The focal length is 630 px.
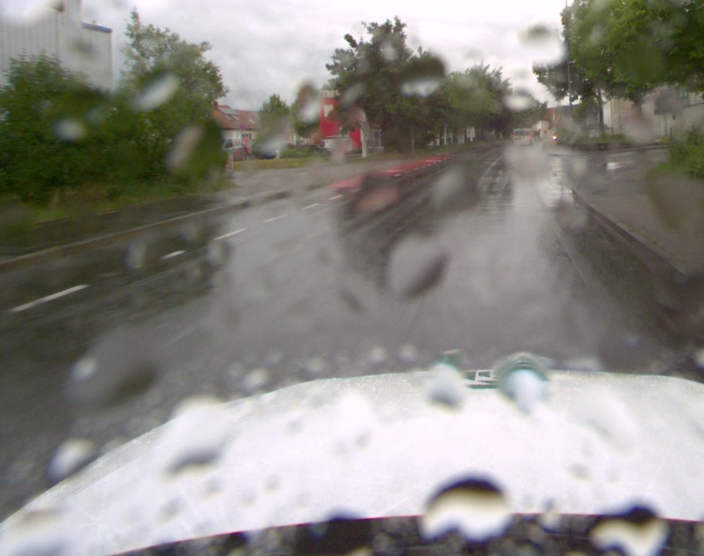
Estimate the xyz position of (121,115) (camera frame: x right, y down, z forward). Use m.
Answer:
(-5.18, -3.76, 15.45)

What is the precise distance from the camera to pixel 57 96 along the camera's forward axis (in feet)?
44.5

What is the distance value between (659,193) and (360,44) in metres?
32.1

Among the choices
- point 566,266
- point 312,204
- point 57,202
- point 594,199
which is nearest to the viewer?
point 566,266

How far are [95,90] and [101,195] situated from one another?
222 cm

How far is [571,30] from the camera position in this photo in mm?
38184

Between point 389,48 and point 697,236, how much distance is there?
3631 centimetres

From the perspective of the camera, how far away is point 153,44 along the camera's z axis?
28.1 metres

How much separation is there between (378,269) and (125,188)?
1099cm

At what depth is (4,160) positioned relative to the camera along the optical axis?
517 inches

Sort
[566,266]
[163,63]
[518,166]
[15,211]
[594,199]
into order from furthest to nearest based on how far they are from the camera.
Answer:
[518,166], [163,63], [15,211], [594,199], [566,266]

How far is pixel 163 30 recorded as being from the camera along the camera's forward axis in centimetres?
2923

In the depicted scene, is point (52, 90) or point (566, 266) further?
point (52, 90)

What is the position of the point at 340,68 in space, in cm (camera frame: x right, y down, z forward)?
(-79, -1377, 4170)

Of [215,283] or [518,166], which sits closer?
[215,283]

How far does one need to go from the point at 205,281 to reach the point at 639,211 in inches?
465

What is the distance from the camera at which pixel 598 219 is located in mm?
10953

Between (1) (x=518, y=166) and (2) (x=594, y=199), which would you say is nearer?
(2) (x=594, y=199)

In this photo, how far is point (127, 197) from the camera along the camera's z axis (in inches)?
613

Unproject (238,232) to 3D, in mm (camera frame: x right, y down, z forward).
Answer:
(-1801, -805, 11227)

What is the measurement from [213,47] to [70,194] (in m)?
17.0

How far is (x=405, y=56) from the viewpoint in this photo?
4236cm

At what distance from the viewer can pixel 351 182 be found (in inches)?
825
